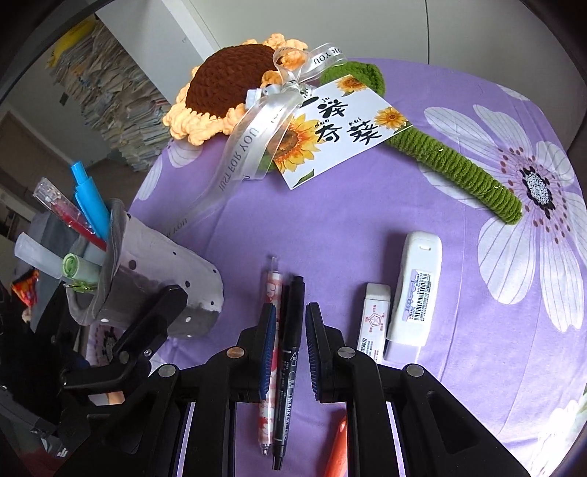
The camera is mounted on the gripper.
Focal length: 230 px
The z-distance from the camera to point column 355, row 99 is 0.155 m.
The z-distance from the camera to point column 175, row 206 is 0.222 m.
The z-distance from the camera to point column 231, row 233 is 0.183 m.
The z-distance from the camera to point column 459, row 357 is 0.101 m.
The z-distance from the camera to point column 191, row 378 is 0.068 m.
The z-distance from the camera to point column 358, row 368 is 0.069 m.
